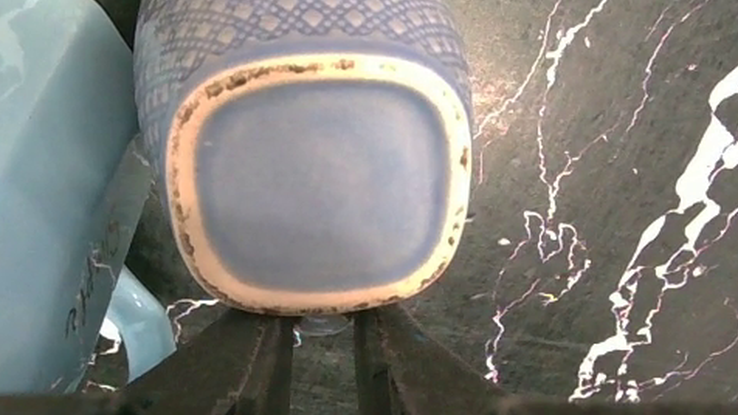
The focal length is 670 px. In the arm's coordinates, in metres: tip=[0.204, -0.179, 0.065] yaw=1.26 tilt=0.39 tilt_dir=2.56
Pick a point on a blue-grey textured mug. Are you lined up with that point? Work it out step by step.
Blue-grey textured mug: at (303, 70)
Spot straight below the gripper: (305, 180)
Offset right in the image ≈ -0.007 m
Offset up in the image ≈ 0.060 m
Image right, in the arm's axes = (cos(yaw), sin(yaw)) = (cos(1.26), sin(1.26)) = (0.306, 0.952)
Image up, in the arm's axes = (-sin(yaw), cos(yaw)) = (-0.952, 0.306)
Move = offset right × image right + offset up × image up = -0.007 × (0.306, 0.952) + 0.060 × (-0.952, 0.306) = (-0.059, 0.012) m
Target = tip + move = (0.204, -0.179) + (-0.059, 0.012) = (0.145, -0.167) m
Distance to move = √((-0.059)² + 0.012²) = 0.060 m
Lined up (within 0.02 m)? 0.060 ≥ 0.02, so no
